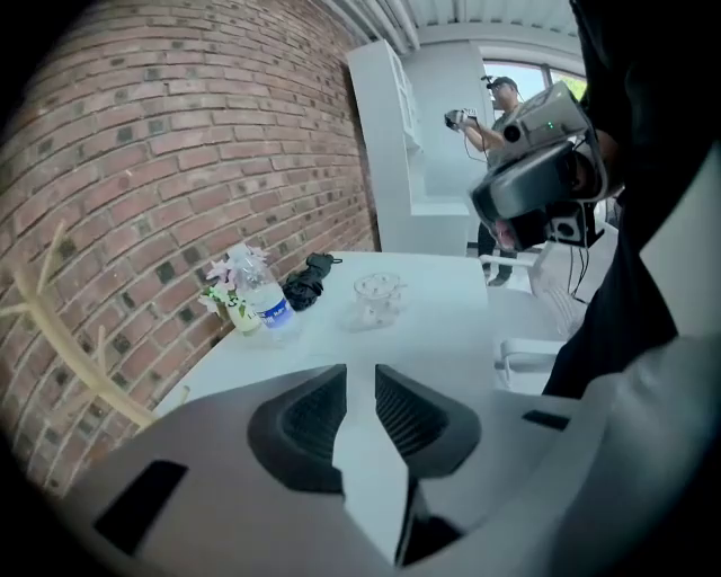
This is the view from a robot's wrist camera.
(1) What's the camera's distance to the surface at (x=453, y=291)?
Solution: The depth is 15.3 inches.
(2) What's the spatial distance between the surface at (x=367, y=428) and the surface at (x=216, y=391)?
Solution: ~12.6 inches
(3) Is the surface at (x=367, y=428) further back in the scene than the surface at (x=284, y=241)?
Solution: no
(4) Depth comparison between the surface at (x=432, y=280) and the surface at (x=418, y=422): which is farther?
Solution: The surface at (x=432, y=280), it's more distant.
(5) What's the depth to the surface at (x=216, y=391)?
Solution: I'd estimate 10.3 inches.
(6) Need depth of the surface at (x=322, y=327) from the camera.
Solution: Approximately 14.8 inches.
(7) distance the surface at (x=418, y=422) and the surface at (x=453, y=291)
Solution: Roughly 15.3 inches.
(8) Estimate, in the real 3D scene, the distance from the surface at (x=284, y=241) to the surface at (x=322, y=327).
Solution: My estimate is 15.3 inches.
